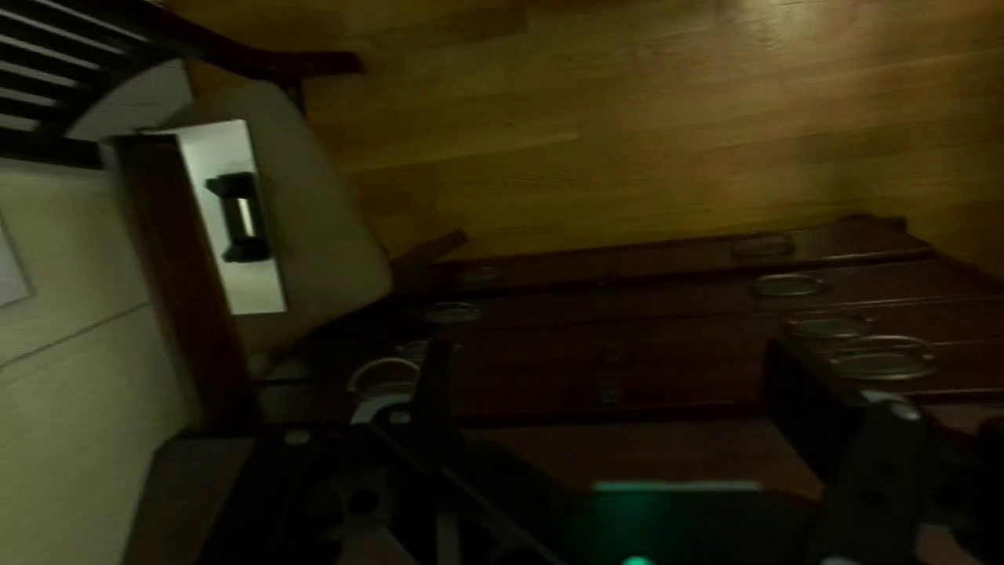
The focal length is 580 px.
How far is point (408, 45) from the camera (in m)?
1.236
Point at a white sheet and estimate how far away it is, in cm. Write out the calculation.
Location: (260, 290)
Edge pixels: (198, 125), (240, 314)
Apparent size = sqrt((240 - 198)^2 + (314 - 125)^2) = 194 px
Physical size: about 30.0 cm
Depth = focal length * physical size / apparent size = 580 * 30.0 / 194 = 89.7 cm
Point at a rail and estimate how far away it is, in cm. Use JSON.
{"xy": [187, 286], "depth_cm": 66.4}
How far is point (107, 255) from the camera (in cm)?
107.5
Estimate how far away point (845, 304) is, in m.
0.756
